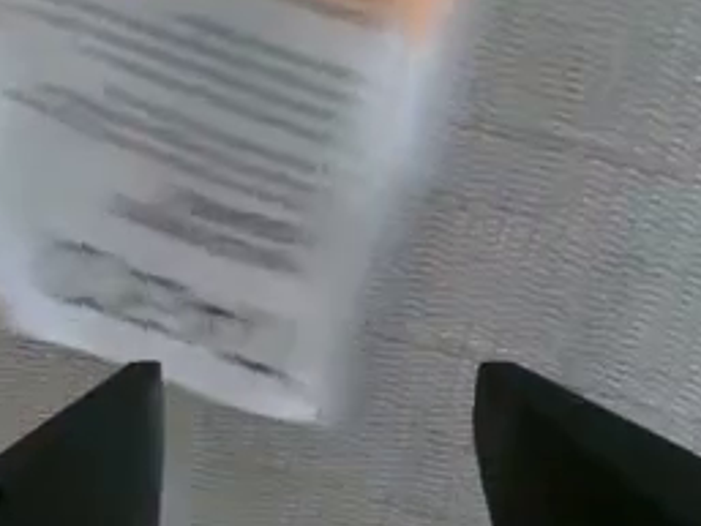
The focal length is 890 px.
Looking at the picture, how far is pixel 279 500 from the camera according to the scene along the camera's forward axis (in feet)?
0.435

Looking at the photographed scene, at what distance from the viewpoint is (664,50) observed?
115 millimetres

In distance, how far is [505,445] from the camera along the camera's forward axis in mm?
98

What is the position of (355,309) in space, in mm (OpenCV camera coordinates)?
(0, 6, 127)

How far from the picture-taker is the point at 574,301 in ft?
0.399

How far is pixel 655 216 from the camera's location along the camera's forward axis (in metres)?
0.118

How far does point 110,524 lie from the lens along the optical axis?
7.7 cm

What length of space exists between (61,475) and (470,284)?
66 mm

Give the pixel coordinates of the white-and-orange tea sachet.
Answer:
[211,107]

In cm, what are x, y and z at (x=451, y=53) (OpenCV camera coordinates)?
(1.3, -2.8, 11.8)

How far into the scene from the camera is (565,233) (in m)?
0.120

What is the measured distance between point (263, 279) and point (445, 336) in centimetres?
2.7

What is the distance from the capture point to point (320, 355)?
128 millimetres

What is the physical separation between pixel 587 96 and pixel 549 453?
0.051 metres

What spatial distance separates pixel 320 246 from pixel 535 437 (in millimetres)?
46
